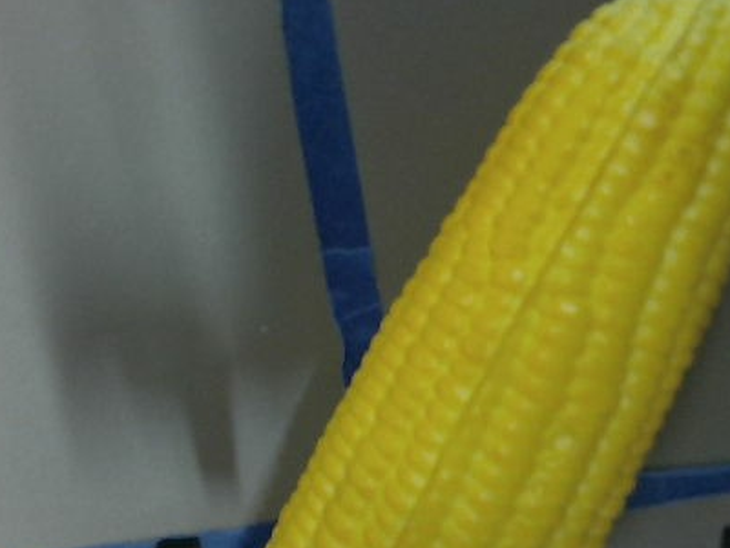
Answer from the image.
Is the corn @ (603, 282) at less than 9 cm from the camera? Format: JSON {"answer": false}
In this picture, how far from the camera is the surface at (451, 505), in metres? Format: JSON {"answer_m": 0.135}
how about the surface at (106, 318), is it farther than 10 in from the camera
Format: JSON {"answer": false}
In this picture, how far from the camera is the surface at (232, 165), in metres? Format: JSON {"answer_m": 0.166}
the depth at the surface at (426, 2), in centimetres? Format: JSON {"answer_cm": 15.7}
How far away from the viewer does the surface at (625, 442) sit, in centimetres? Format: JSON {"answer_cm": 13.4}
